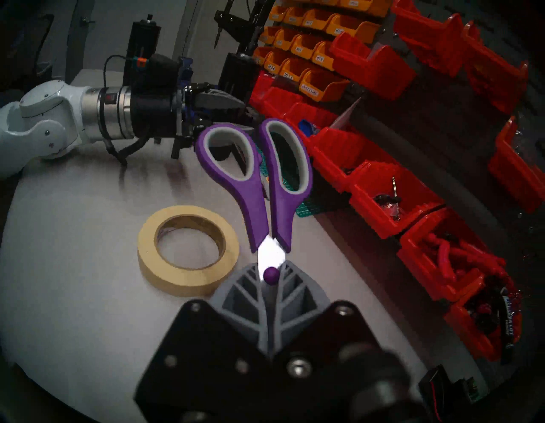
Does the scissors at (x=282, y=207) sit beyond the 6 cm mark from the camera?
Yes
